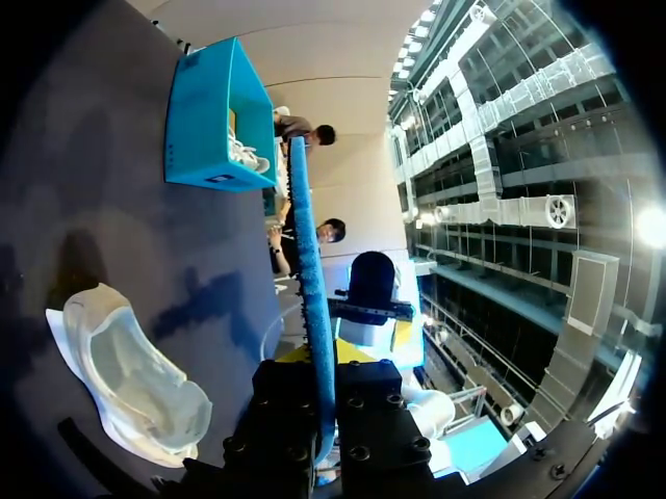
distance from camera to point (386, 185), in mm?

2394 mm

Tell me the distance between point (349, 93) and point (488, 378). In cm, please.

655.5 cm

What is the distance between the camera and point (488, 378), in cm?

387.8 cm

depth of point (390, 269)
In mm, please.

310 mm

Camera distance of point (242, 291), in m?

0.651 m

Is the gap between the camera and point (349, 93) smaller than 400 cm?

Yes

